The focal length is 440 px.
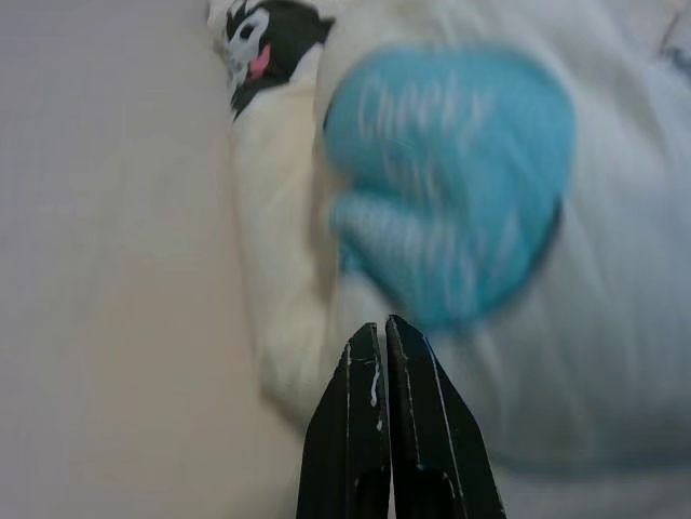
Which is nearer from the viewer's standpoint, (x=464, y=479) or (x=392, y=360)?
(x=464, y=479)

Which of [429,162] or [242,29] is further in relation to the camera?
[242,29]

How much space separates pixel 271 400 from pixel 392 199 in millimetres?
95

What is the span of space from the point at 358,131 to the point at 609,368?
9.4 centimetres

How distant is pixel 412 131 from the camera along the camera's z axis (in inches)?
4.63

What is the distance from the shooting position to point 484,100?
113 mm

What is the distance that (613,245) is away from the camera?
0.109 metres

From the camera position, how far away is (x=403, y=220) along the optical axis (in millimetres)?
121

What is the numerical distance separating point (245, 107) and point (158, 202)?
9.1 centimetres

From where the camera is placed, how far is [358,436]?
0.072 meters

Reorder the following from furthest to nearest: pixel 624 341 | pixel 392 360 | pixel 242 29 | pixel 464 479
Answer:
pixel 242 29
pixel 624 341
pixel 392 360
pixel 464 479

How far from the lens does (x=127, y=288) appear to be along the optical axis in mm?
210

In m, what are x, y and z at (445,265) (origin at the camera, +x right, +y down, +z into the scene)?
(0.025, 0.002, 0.114)

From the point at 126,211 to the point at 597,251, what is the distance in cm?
23.4

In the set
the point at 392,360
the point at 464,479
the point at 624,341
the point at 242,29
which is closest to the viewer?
the point at 464,479

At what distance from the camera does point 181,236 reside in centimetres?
23.7

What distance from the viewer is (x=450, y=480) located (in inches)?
2.55

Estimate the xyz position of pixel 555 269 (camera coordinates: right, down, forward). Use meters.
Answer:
(0.052, 0.003, 0.111)

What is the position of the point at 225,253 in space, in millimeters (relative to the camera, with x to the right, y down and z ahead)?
(-63, -3, 228)

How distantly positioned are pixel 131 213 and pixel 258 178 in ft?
0.244

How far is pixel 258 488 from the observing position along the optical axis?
149mm

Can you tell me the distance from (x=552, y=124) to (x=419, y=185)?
36mm

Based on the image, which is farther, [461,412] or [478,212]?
[478,212]
